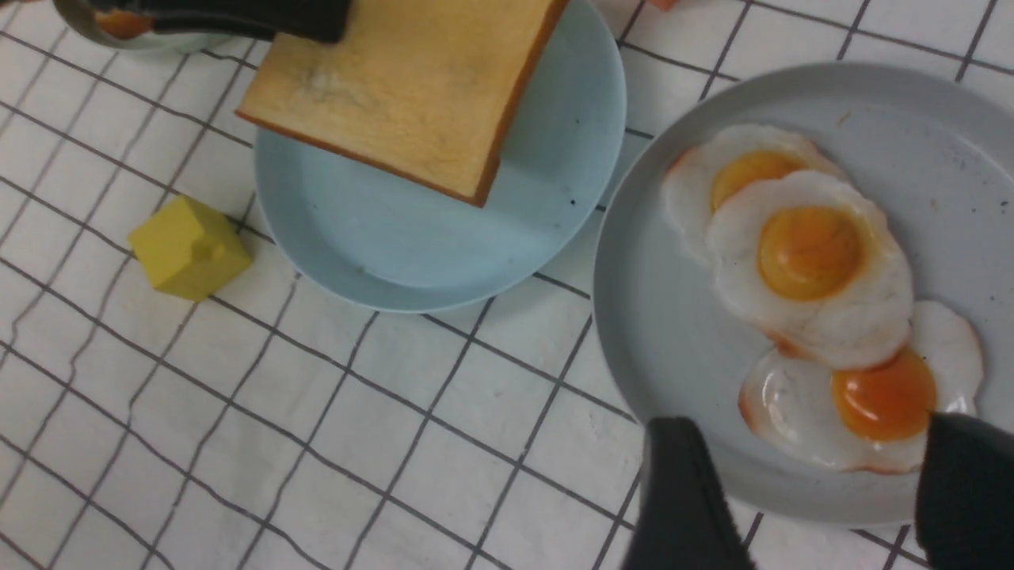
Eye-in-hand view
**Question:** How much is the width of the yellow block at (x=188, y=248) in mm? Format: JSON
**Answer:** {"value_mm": 48}

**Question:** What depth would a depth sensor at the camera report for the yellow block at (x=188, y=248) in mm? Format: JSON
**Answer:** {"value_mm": 346}

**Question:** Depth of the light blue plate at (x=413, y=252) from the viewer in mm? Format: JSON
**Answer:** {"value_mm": 352}

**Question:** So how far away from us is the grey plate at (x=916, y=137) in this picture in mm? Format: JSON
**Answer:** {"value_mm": 302}

